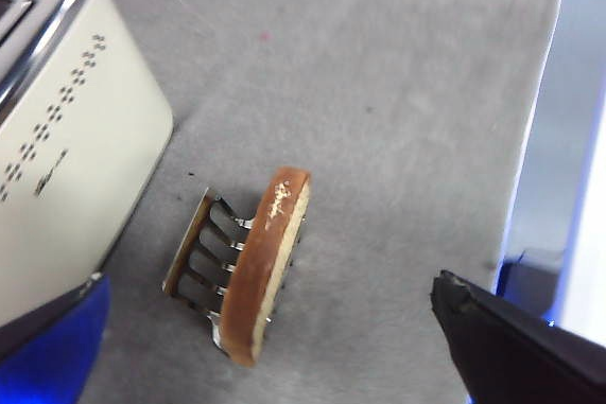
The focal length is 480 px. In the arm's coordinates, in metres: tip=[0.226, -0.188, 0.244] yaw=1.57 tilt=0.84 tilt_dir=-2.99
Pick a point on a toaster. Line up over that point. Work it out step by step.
Toaster: pixel (21, 180)
Where the gripper would land: (334, 380)
Offset right in the image: about -0.160 m
Offset up in the image: about 0.096 m
Image right, in the arm's axes = (cos(yaw), sin(yaw)) = (cos(1.57), sin(1.57)) = (0.001, 1.000)
Image up, in the arm's axes = (-sin(yaw), cos(yaw)) = (-1.000, 0.001)
Move = offset right * image right + offset up * image up = -0.160 * (0.001, 1.000) + 0.096 * (-1.000, 0.001) = (-0.096, -0.160) m
Target = tip + move = (0.226, -0.188) + (-0.096, -0.160) = (0.130, -0.348) m
Distance to move = sqrt((-0.096)^2 + (-0.160)^2) = 0.187 m
Lined up before moving (within 0.02 m)? 0.187 >= 0.02, so no
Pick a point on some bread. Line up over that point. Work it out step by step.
Bread: pixel (263, 264)
Where the gripper would land: (334, 380)
Offset right in the image: about -0.024 m
Offset up in the image: about 0.042 m
Image right, in the arm's axes = (cos(yaw), sin(yaw)) = (cos(1.57), sin(1.57)) = (0.001, 1.000)
Image up, in the arm's axes = (-sin(yaw), cos(yaw)) = (-1.000, 0.001)
Move = offset right * image right + offset up * image up = -0.024 * (0.001, 1.000) + 0.042 * (-1.000, 0.001) = (-0.042, -0.024) m
Target = tip + move = (0.226, -0.188) + (-0.042, -0.024) = (0.184, -0.212) m
Distance to move = sqrt((-0.042)^2 + (-0.024)^2) = 0.048 m
Lined up before moving (within 0.02 m)? 0.048 >= 0.02, so no
